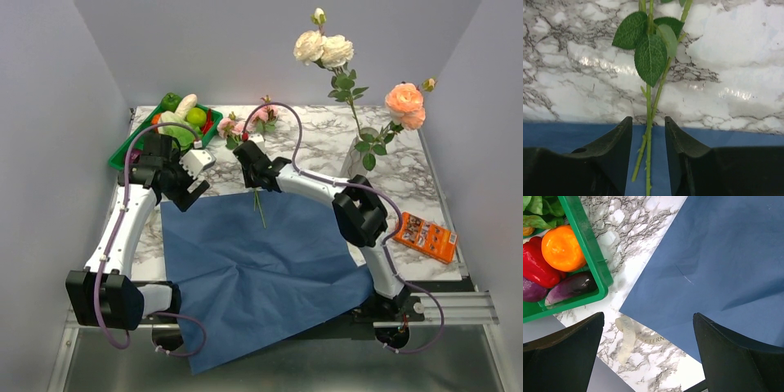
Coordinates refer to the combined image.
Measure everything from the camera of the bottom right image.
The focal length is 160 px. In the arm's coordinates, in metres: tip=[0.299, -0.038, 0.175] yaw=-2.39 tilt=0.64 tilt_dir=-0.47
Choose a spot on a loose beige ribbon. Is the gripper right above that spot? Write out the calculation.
Loose beige ribbon: at (627, 336)
Spot straight below the gripper: (672, 283)
Gap right in the picture: about -0.086 m
Gap up in the picture: about -0.111 m
Picture right, in the arm's axes = (cos(yaw), sin(yaw)) = (cos(-2.39), sin(-2.39)) = (-0.731, -0.683)
Picture up, in the arm's axes = (-sin(yaw), cos(yaw)) = (0.683, -0.731)
Move = gap right * picture right + gap up * picture up = -0.086 * (-0.731, -0.683) + (-0.111) * (0.683, -0.731) = (-0.013, 0.140) m
New position = tip + move = (0.299, -0.038) + (-0.013, 0.140) = (0.286, 0.102) m
Distance to move = sqrt((-0.013)^2 + 0.140^2) = 0.141 m
Lined up (within 0.02 m)? 0.141 >= 0.02, so no
